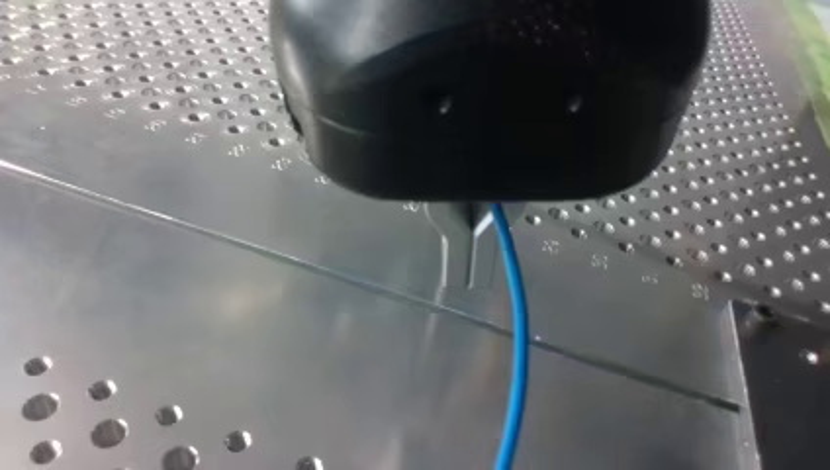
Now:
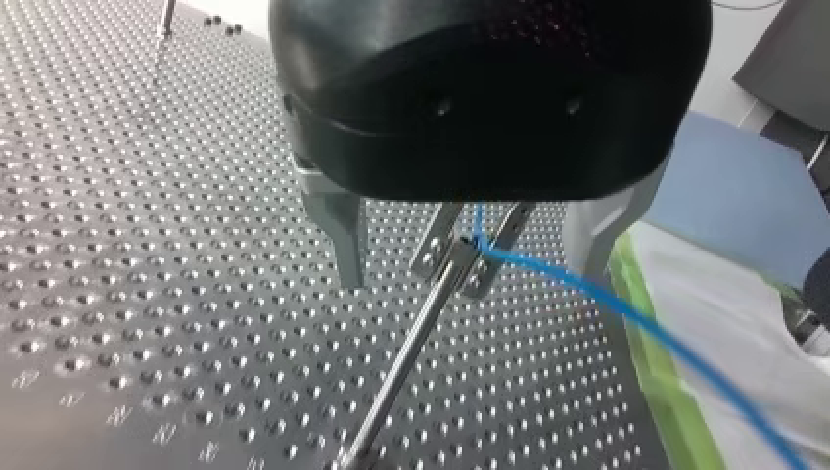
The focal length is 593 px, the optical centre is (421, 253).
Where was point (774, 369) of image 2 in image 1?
out of view
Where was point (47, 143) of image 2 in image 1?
out of view
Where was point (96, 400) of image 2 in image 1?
[217, 142]
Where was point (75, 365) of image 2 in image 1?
[197, 118]
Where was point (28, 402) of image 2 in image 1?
[156, 142]
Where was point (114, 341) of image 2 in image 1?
[232, 104]
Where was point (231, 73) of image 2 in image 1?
out of view
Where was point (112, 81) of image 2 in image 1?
out of view
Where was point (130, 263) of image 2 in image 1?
[246, 51]
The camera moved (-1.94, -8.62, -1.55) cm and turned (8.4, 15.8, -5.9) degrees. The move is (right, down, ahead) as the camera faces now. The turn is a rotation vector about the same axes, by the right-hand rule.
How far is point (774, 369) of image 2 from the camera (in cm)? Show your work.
Same point in image 1: out of view, so can't triangulate
Depth by eye ≈ 61.2 cm
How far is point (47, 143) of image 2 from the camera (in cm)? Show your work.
Same point in image 1: out of view, so can't triangulate
Depth by eye ≈ 39.3 cm
